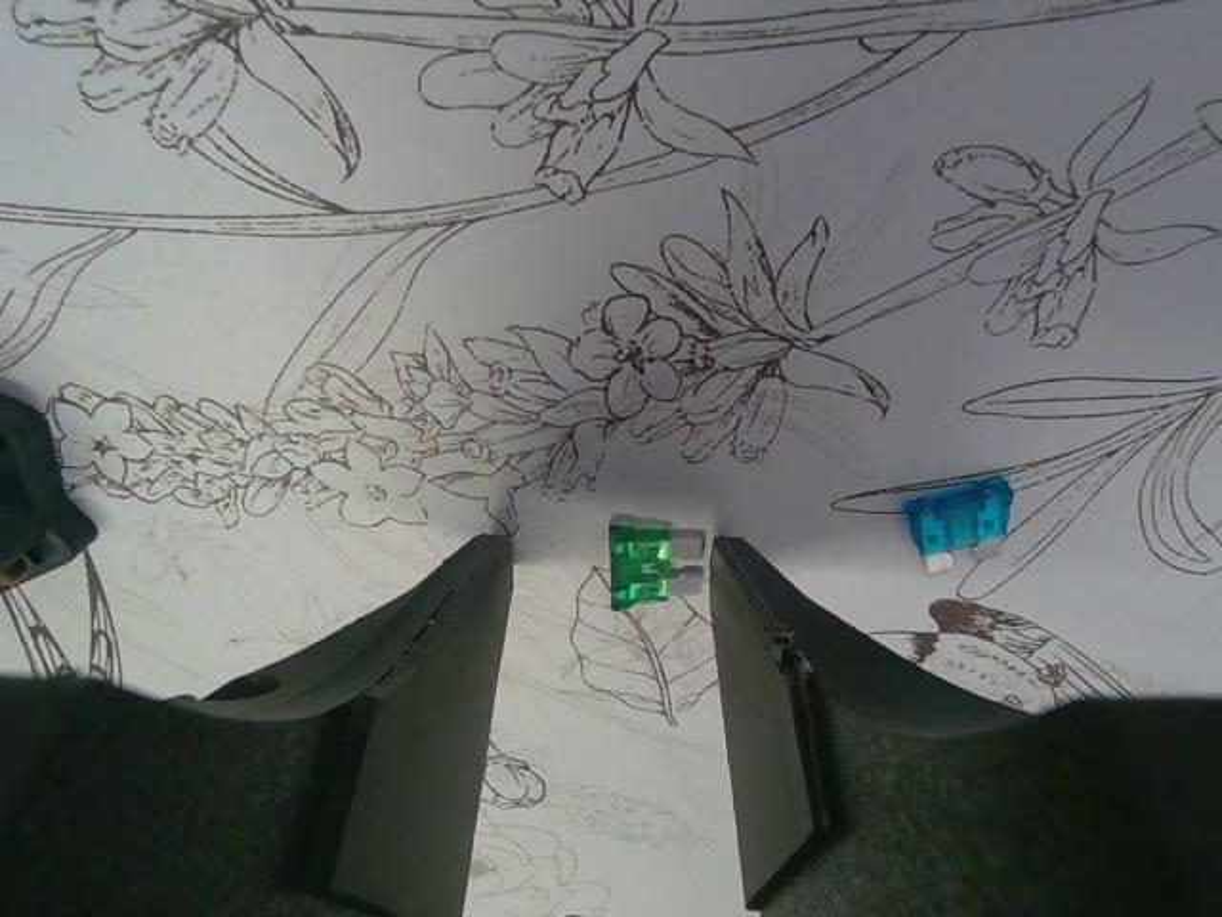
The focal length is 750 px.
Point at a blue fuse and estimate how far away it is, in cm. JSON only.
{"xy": [961, 516], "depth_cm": 14.2}
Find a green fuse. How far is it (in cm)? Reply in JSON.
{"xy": [646, 545], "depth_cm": 14.8}
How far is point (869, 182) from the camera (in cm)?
11.3
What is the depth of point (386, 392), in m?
0.134
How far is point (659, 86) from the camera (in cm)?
10.7
